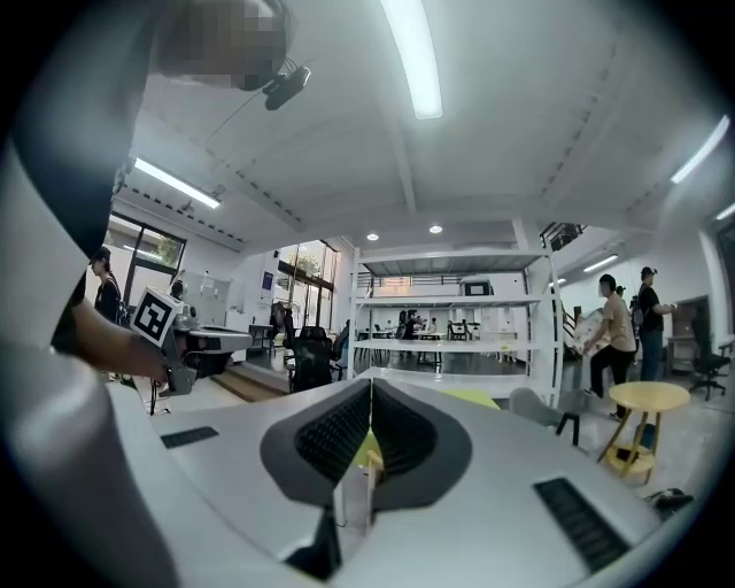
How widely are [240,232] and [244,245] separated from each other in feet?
2.000

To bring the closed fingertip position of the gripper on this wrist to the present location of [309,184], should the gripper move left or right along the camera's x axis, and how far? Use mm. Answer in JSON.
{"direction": "left", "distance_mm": 790}

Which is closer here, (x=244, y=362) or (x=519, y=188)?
(x=519, y=188)

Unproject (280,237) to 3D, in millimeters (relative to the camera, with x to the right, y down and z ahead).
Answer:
(-1812, -1155, 3187)

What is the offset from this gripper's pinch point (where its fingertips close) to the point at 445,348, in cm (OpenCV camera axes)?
(64.0, 40.9, 127.6)

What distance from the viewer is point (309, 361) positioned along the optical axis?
6.706 feet

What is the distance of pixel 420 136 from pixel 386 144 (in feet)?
1.130

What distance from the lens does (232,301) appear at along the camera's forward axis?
3.115 meters

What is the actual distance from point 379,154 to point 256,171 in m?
1.499

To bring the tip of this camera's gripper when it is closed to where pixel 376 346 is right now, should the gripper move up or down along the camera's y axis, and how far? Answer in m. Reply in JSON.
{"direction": "down", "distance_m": 0.429}

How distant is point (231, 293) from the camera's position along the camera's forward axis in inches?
122.32

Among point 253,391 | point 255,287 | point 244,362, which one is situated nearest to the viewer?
point 253,391

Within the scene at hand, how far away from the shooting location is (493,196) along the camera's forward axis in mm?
1914

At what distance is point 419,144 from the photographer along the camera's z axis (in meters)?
1.372

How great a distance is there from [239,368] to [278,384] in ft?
3.899

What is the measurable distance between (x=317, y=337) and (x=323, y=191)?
6.460ft

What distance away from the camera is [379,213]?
2.466m

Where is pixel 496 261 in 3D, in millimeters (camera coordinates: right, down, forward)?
(1296, -342, 1549)

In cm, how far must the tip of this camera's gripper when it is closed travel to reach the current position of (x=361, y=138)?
199.8

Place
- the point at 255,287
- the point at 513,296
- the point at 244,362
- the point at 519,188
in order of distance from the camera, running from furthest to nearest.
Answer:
the point at 255,287, the point at 244,362, the point at 519,188, the point at 513,296

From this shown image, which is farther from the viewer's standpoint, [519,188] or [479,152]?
[519,188]

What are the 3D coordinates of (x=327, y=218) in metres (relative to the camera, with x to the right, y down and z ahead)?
(-0.733, -1.295, 2.792)

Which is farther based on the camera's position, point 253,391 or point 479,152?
point 253,391

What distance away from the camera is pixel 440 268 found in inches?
75.02

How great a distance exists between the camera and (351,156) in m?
1.575

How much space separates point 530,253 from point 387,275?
1643mm

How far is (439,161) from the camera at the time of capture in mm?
1550
